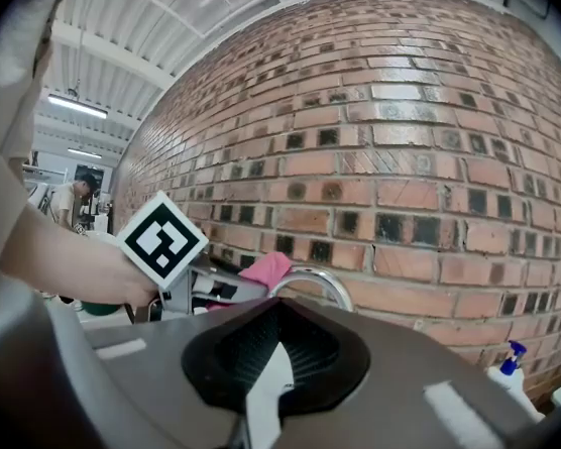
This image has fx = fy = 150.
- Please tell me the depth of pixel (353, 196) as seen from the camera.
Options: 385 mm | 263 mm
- 263 mm
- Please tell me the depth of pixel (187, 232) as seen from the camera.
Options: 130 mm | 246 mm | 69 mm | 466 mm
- 130 mm
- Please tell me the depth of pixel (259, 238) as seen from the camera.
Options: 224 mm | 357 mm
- 357 mm
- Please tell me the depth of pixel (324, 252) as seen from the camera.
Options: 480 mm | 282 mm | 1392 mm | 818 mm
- 282 mm
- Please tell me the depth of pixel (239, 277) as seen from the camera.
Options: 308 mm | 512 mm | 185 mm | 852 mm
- 185 mm
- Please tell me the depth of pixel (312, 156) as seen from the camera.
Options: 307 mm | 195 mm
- 307 mm
